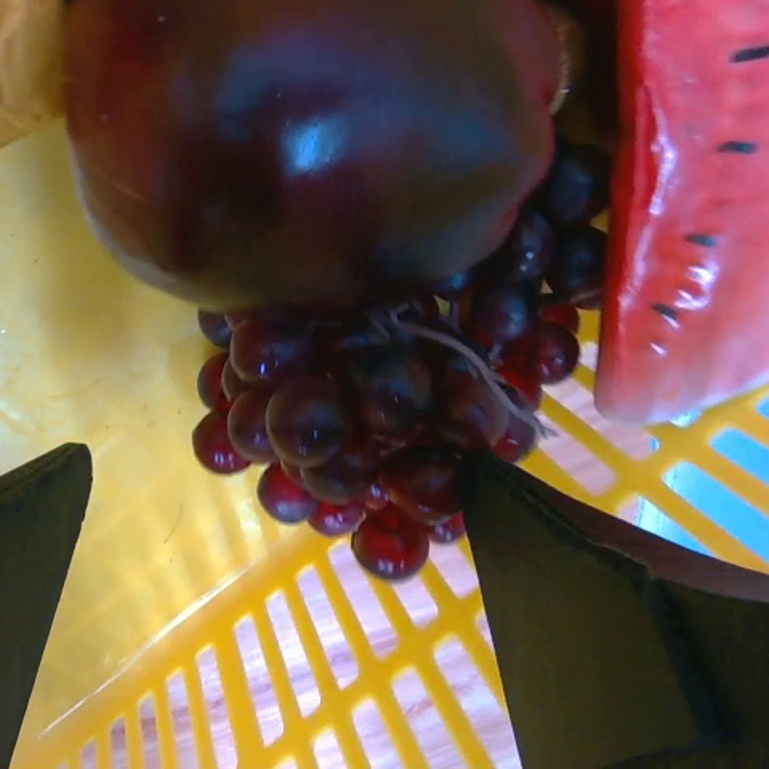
Suppose the watermelon slice near (705,194) and the dark red fruit near (305,143) were shifted, keeping their distances from the camera, so it looked straight through both. Which would be at the back, the dark red fruit near (305,143) or the watermelon slice near (705,194)?
The watermelon slice.
Swiping the watermelon slice near (705,194) toward the gripper: left or right, from the camera's view?
Left.
Which way, left or right in the image, would the dark red fruit near (305,143) be shoved if the watermelon slice near (705,194) were pushed straight into it?
Left.
